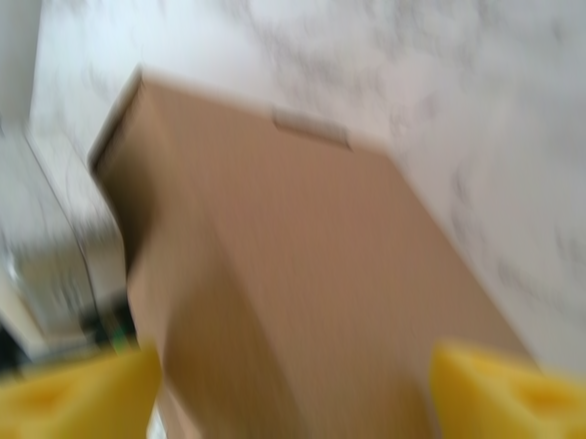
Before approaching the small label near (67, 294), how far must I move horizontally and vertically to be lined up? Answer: 6.0 centimeters left, then 1.5 centimeters up
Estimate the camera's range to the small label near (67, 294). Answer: approx. 9.3 centimeters
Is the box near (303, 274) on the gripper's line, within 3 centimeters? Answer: yes
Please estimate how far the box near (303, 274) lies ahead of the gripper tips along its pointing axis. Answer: approx. 1.2 centimeters
